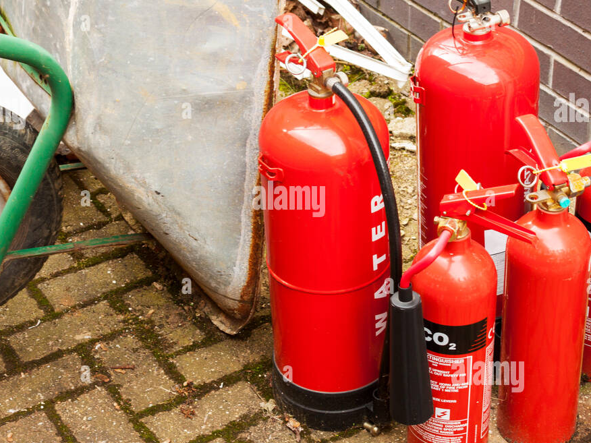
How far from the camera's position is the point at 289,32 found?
223 centimetres

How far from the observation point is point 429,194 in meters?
2.55

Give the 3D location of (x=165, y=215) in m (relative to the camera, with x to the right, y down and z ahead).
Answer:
(-0.37, -0.02, 2.60)

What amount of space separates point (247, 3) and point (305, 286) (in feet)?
2.48

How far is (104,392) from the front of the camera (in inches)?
106

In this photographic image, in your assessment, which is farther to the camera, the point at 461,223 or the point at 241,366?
the point at 241,366

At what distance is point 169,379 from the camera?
2.74 metres

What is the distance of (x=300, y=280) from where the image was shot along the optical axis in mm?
2346

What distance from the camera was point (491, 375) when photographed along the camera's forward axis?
7.63 feet

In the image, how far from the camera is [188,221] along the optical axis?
2611 mm

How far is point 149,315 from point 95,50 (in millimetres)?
996

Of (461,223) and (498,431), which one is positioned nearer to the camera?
(461,223)

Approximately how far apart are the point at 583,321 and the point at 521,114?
0.55 meters

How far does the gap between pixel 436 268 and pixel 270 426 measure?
763 mm

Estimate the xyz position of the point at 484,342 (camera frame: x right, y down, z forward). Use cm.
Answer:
(46, 30, 221)

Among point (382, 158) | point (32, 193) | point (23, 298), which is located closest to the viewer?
point (382, 158)

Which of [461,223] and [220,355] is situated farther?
[220,355]

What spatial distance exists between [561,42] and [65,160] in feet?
6.34

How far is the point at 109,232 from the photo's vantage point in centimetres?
333

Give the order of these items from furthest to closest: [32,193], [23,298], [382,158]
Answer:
[23,298] → [32,193] → [382,158]

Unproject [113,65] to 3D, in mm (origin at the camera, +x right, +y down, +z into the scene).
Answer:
(-476, -408, 2356)

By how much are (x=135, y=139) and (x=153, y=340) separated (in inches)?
29.3

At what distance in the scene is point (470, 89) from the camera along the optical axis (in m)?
2.31
